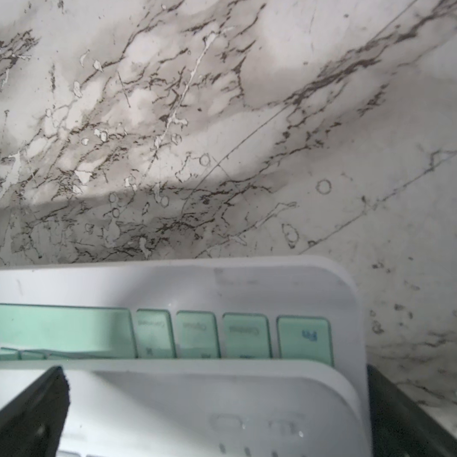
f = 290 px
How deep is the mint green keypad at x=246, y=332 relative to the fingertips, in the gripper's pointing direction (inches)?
0.5 inches.
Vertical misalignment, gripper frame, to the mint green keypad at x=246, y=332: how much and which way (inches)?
Up by 0.4 inches.
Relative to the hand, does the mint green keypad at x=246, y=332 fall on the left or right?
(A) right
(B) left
(A) right
